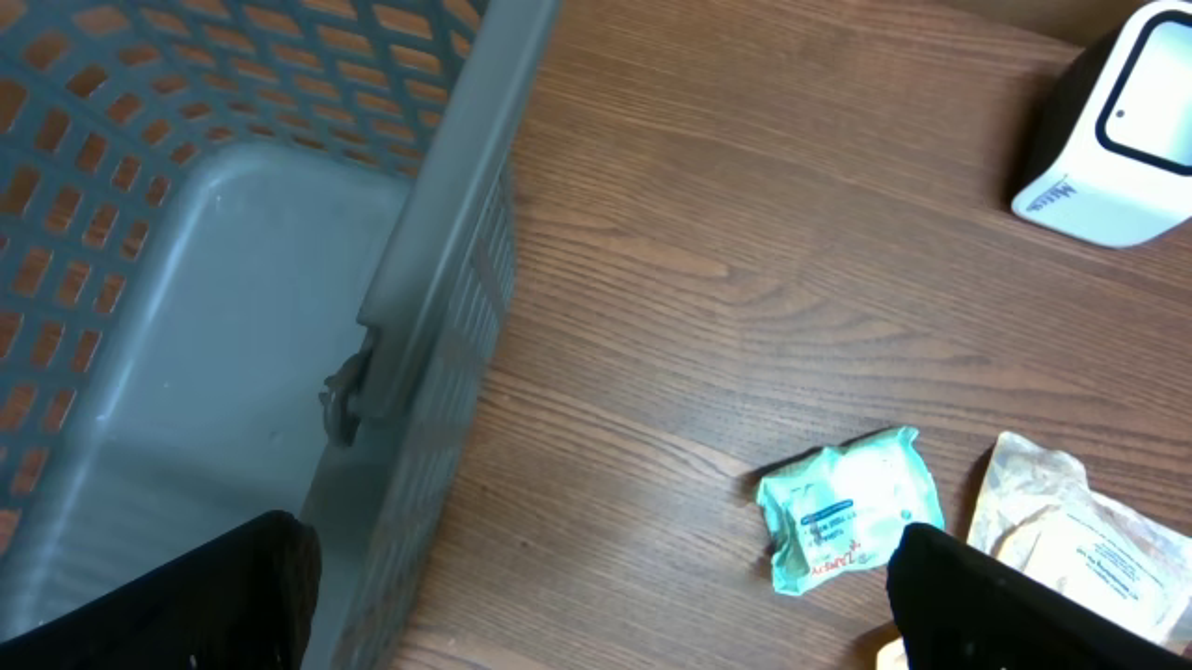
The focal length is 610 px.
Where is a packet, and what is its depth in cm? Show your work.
Location: (842, 501)
Edge pixels: (772, 533), (933, 482)
Apparent size = √((933 − 772)² + (533 − 482)²) = 169 px
True size ≈ 10.5 cm
Depth = focal length × true size ÷ apparent size = 610 × 10.5 ÷ 169 = 37.9 cm
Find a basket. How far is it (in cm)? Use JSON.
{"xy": [257, 242], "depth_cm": 39.6}
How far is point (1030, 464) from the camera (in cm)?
37.9
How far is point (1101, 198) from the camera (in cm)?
37.3
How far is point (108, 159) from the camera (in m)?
0.340
